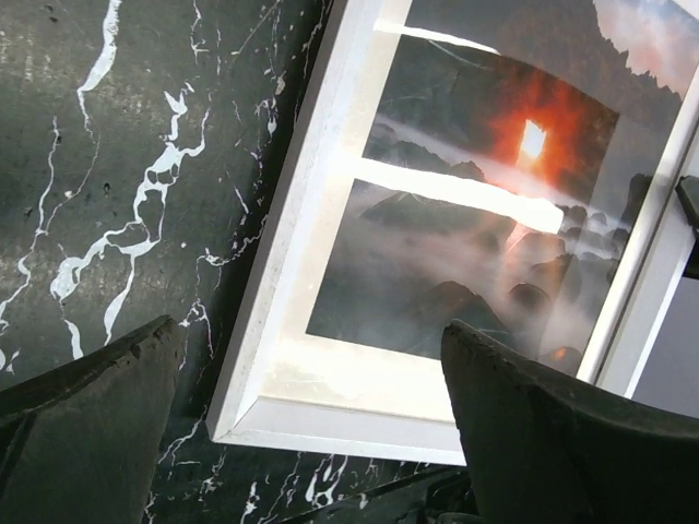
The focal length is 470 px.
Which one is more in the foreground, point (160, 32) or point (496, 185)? Point (160, 32)
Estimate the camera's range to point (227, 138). 0.243 m
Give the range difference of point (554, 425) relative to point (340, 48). -0.173 m
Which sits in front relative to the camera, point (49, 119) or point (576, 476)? Point (576, 476)
